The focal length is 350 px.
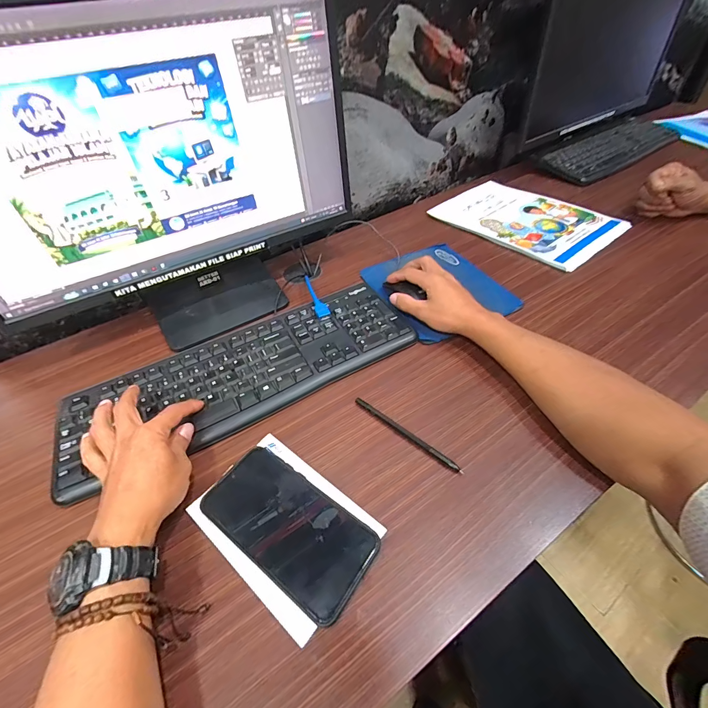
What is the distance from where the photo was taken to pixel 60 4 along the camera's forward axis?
32.0cm

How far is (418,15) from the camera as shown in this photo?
596 mm

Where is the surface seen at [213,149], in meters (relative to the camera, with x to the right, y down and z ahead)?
(-0.176, -0.255, 0.442)

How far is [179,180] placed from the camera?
0.442m

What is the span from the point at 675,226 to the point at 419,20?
0.632 m

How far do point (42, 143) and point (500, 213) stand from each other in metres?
0.700

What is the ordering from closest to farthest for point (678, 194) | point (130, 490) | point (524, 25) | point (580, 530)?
point (130, 490) < point (678, 194) < point (524, 25) < point (580, 530)

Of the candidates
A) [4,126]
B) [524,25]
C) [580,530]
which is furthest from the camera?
[580,530]

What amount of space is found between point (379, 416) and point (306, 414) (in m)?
0.084

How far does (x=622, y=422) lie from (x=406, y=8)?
0.698 meters

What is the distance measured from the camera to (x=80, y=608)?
9.16 inches

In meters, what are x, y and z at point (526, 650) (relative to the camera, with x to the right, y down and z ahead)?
(0.216, 0.372, 0.444)

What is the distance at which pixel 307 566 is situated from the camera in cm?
29.4

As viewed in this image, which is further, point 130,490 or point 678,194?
point 678,194

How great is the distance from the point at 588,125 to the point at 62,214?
112.1 centimetres

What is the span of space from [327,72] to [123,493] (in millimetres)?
530

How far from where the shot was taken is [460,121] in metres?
0.780

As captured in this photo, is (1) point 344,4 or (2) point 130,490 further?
(1) point 344,4

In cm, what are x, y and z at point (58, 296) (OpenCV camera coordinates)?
(-37.5, -7.2, 44.9)

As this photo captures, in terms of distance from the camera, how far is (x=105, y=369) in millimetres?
516

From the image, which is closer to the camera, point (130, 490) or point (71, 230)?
point (130, 490)

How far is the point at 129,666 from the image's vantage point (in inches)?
8.77

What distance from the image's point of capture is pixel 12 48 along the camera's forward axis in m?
0.320
